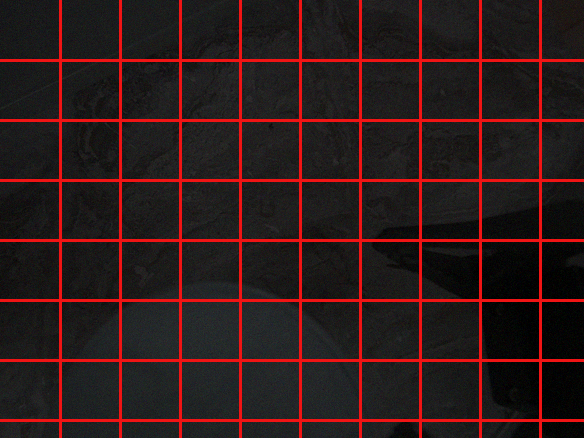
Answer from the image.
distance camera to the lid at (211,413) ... 2.8in.
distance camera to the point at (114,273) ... 8.4in.
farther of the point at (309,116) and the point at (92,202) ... The point at (309,116).
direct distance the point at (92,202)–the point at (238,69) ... 6.0in.
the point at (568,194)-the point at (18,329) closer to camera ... The point at (18,329).
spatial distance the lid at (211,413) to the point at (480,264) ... 6.9in.
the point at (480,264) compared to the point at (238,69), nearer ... The point at (480,264).
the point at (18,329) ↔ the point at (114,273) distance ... 2.6in.
